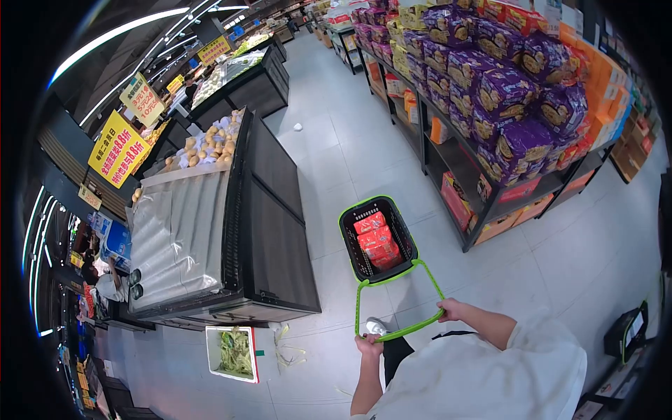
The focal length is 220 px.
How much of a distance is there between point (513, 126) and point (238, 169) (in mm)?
1437

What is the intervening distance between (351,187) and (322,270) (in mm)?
875

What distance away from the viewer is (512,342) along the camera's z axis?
26.7 cm

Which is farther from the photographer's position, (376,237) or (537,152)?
(376,237)

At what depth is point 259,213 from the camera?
1263 mm

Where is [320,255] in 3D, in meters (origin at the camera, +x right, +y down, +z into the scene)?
(-0.248, 0.266, 1.808)

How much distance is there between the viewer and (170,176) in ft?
3.691

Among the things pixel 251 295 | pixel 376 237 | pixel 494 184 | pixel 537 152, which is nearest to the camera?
pixel 537 152

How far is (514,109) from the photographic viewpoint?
19.09 inches

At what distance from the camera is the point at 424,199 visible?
1.826m

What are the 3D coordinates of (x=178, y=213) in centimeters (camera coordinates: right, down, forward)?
(-103.0, -6.7, 99.3)

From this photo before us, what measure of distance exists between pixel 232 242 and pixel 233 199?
0.859 feet

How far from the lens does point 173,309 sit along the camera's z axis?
1.024m

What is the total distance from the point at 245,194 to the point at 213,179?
0.854 feet

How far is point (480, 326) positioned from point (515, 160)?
0.519m

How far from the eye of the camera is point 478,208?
1.055 meters

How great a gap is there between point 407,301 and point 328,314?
0.630 meters

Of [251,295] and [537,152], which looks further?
[251,295]

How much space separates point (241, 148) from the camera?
4.362ft

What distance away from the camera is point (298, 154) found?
2.889 m

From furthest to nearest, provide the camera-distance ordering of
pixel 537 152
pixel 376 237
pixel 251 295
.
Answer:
pixel 376 237 → pixel 251 295 → pixel 537 152

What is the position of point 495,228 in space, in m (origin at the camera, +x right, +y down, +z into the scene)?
(0.928, 0.026, 1.135)

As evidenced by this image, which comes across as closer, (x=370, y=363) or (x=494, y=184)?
(x=370, y=363)
